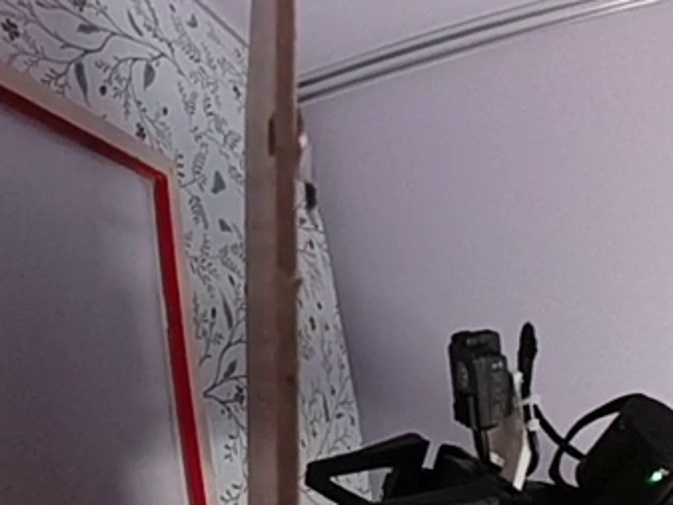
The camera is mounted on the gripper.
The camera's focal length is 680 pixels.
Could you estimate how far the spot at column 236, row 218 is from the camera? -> Depth: 60.6 centimeters.
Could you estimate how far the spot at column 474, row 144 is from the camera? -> Depth: 86.2 centimeters.
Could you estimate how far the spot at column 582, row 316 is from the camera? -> Depth: 78.9 centimeters.
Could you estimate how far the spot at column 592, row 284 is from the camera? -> Depth: 79.1 centimeters.
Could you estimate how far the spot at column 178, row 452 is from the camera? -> Depth: 42.0 centimeters.
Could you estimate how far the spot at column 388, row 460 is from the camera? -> Depth: 40.5 centimeters.
